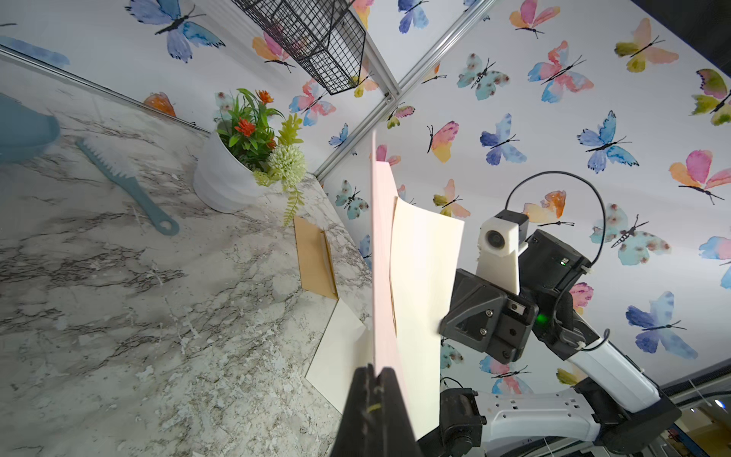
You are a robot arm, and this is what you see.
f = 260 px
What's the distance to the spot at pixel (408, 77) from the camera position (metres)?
0.842m

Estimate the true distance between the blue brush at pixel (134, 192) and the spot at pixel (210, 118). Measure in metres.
0.307m

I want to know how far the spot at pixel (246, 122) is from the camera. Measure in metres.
0.406m

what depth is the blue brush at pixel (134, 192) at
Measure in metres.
0.366m

